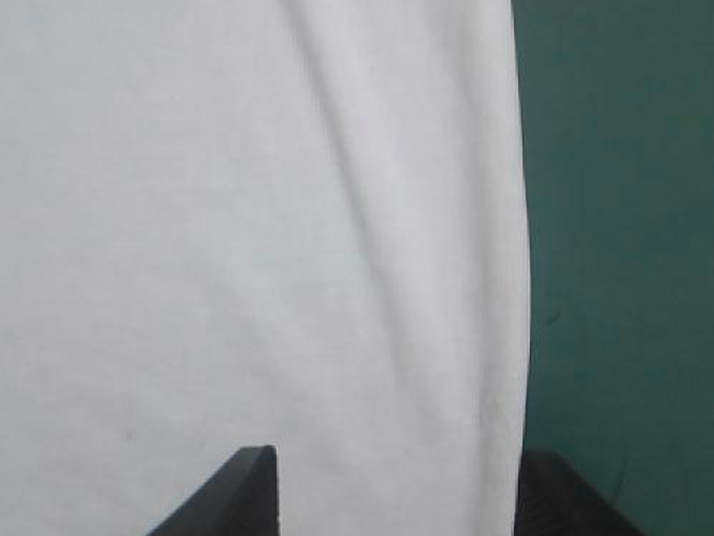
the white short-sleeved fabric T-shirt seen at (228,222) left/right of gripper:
Left
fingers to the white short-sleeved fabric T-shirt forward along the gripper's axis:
9.0 inches
